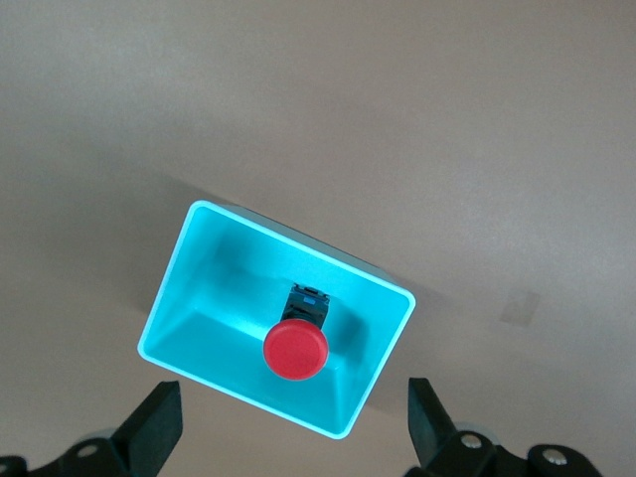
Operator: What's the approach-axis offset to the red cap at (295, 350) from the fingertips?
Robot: 6.2cm
